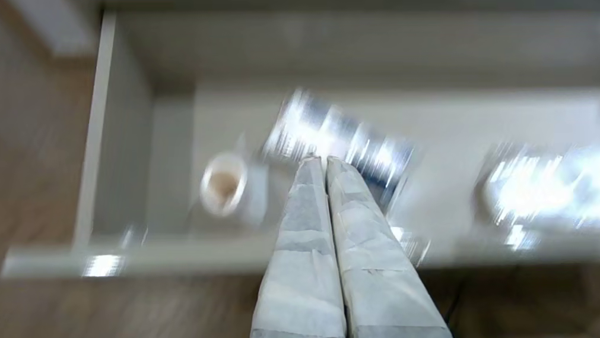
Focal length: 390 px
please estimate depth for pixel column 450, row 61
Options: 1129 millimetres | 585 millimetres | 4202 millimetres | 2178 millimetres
585 millimetres
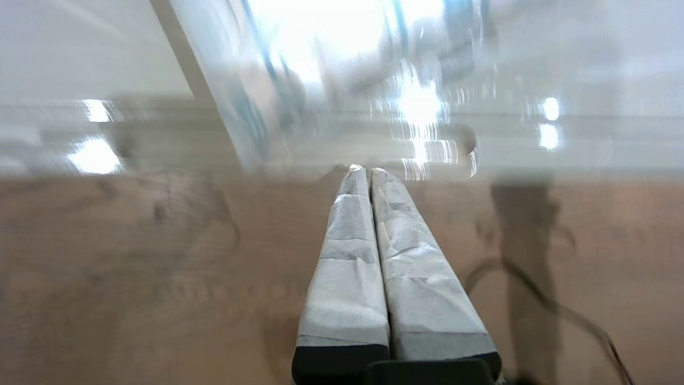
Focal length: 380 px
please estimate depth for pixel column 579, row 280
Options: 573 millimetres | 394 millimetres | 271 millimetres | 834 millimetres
834 millimetres
